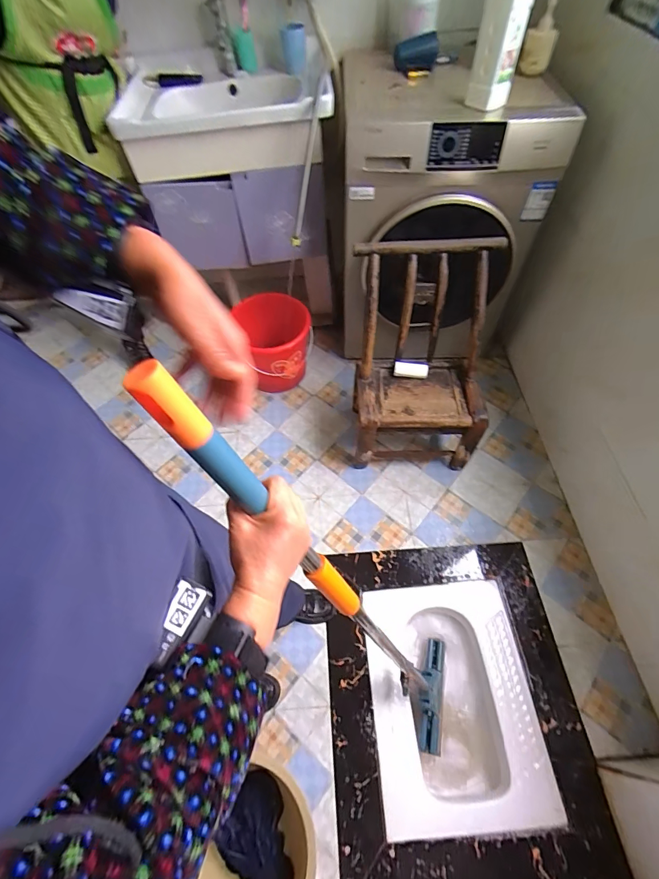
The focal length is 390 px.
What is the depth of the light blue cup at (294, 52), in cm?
128.6
